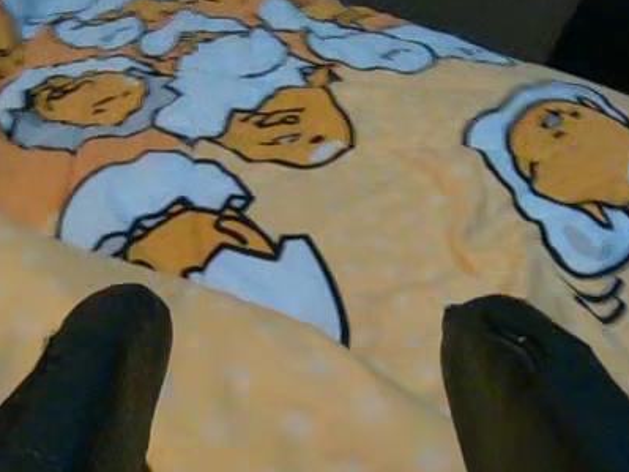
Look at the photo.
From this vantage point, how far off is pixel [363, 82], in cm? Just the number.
60.8
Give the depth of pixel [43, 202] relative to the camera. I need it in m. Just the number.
0.455
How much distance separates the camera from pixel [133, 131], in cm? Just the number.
54.3
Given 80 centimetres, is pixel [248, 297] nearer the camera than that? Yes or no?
Yes
